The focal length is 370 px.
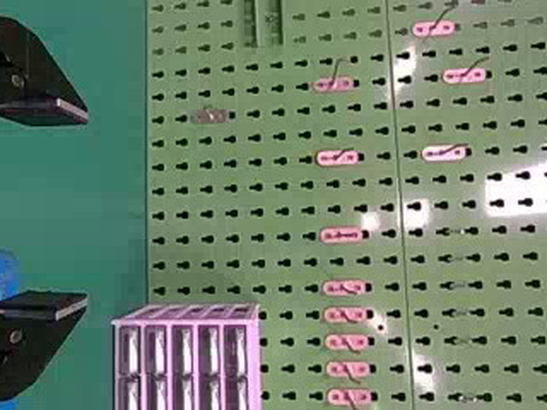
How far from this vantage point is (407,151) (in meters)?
0.73

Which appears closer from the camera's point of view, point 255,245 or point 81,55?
point 81,55

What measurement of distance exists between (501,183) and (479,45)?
27.2 cm

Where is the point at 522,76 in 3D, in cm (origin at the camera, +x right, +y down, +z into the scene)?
(47.0, -24.5, 73.7)

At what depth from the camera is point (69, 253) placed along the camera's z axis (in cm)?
45.2

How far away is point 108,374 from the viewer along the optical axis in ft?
1.77

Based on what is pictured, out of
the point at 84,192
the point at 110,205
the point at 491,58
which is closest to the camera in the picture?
the point at 84,192

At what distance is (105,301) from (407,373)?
548 mm

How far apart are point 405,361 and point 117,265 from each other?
544 millimetres

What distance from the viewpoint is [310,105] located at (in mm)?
742

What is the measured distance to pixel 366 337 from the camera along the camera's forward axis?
0.70 meters

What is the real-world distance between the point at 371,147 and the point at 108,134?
481 millimetres

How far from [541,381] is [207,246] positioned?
0.65 metres

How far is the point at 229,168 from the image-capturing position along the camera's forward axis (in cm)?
73.3

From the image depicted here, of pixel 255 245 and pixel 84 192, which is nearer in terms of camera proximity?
pixel 84 192

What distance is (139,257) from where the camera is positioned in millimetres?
681

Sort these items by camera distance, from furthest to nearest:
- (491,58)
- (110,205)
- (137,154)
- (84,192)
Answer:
(491,58) > (137,154) > (110,205) > (84,192)

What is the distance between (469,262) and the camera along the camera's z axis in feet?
2.32

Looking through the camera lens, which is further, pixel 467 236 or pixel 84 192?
pixel 467 236

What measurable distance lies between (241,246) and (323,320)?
0.21 meters

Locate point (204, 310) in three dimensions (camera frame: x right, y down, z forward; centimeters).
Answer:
(-12.5, 18.9, 65.2)

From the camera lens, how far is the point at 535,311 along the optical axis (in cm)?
71.6

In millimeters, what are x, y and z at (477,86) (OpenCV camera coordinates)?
(389, -228, 737)
